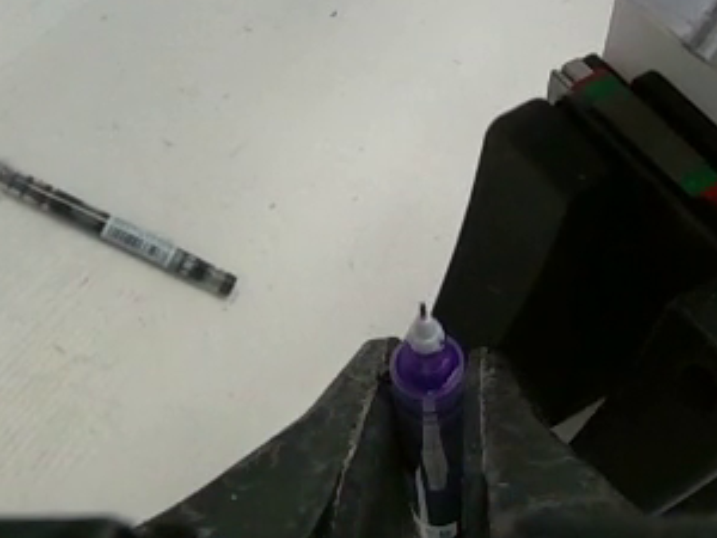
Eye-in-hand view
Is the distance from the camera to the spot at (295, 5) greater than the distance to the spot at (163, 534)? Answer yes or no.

Yes.

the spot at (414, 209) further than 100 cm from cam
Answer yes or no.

No.

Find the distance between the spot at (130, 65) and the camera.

44.4 cm.

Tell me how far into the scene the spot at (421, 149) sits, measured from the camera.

49.1 cm.

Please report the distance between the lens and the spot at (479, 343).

16.8 cm.

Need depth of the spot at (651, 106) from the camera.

14.9 cm.

